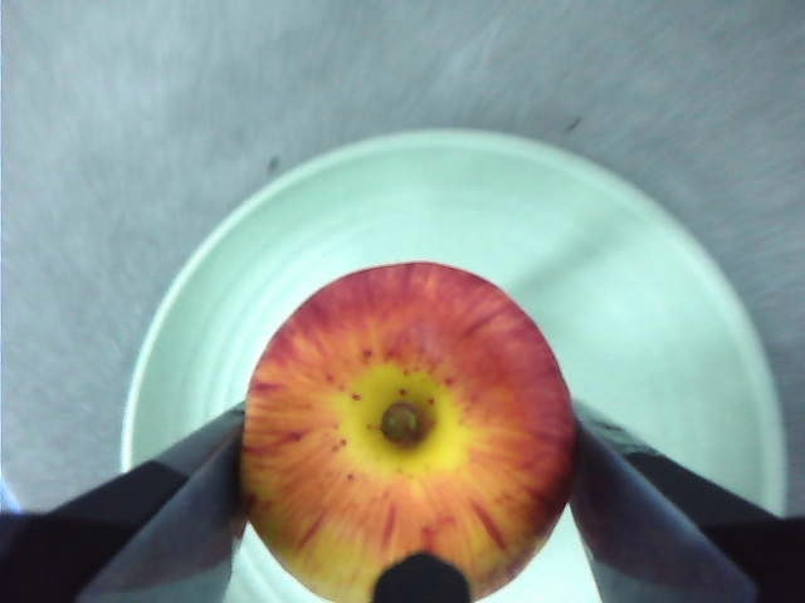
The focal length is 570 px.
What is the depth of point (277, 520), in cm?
9.6
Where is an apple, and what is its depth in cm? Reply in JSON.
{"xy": [409, 430], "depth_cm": 9.8}
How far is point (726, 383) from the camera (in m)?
0.194
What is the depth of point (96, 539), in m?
0.069
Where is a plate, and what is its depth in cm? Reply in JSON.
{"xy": [652, 338], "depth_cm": 20.0}
